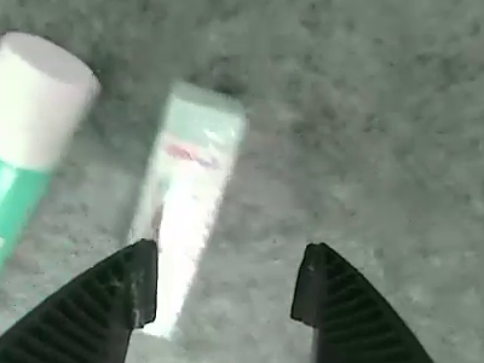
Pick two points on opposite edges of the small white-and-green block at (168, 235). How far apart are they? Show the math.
Actual size ≈ 5.6 cm
Endpoints: (141, 327), (212, 92)
Size in the image = sqrt((212 - 141)^2 + (327 - 92)^2) = 245 px
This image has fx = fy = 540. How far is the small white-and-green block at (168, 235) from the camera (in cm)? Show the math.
Distance from the camera = focal length * actual size / size in the image = 540 * 5.6 / 245 = 12.3 cm
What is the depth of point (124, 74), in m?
0.127
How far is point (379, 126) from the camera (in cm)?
12.9
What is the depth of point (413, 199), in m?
0.137
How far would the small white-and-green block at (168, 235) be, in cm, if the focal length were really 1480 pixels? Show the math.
Distance from the camera = focal length * actual size / size in the image = 1480 * 5.6 / 245 = 33.8 cm
